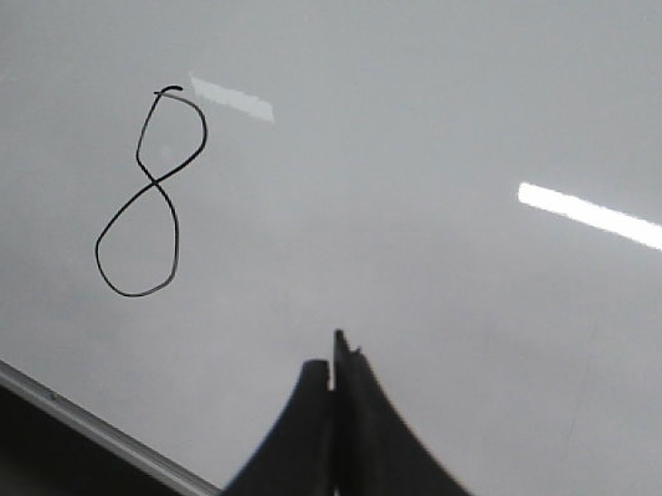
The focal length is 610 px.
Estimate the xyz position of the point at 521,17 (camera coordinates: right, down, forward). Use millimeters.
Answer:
(113, -138, 366)

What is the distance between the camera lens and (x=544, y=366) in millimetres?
360

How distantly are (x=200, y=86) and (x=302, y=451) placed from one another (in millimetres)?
405

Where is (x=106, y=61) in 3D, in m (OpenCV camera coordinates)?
(-0.175, -0.146, 0.476)

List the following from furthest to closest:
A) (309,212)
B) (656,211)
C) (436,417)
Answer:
1. (309,212)
2. (436,417)
3. (656,211)

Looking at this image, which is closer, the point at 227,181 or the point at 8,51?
the point at 227,181

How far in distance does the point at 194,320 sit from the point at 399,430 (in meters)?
0.38

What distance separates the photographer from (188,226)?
0.45 m

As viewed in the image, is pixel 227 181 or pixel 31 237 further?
pixel 31 237

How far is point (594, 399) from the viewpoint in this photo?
35.0 centimetres

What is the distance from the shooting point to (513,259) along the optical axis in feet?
1.20

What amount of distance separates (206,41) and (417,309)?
0.25m

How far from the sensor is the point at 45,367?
50.1 cm

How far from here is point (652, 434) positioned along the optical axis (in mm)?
340

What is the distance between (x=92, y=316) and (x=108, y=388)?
57 millimetres

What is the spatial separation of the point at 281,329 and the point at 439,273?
0.383 ft

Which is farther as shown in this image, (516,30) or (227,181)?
(227,181)

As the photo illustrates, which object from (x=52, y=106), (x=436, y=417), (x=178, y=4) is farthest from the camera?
(x=52, y=106)

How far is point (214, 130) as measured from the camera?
44.4cm

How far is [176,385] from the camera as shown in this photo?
45.5cm

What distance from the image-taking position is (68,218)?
489mm

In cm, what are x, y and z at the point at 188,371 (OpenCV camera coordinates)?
(-10.5, 9.1, 45.2)

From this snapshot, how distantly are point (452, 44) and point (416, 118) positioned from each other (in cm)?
5.0
